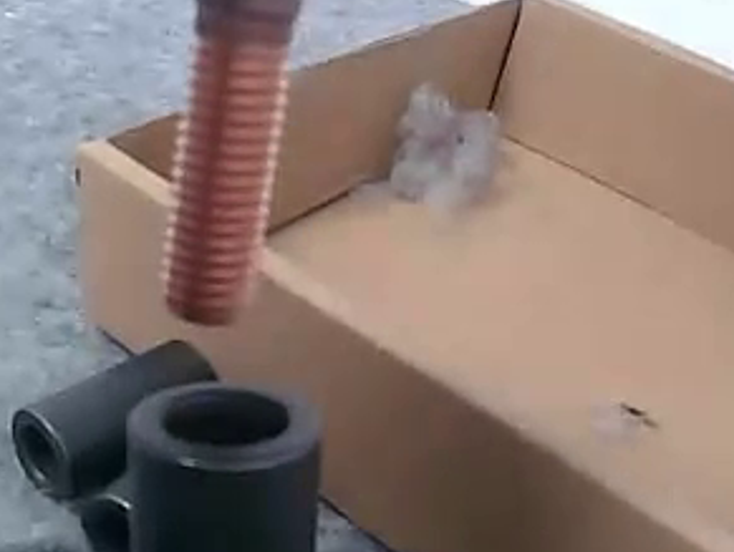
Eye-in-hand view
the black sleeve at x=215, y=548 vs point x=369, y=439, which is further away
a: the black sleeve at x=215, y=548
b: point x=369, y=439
b
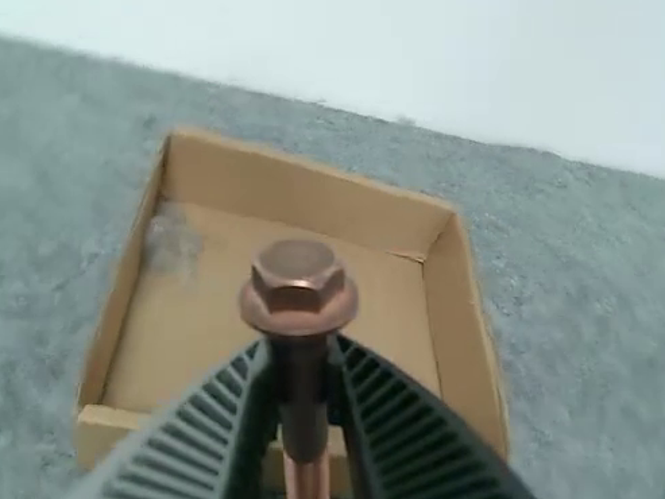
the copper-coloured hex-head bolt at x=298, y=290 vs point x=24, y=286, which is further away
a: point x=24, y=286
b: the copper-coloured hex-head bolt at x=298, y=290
a
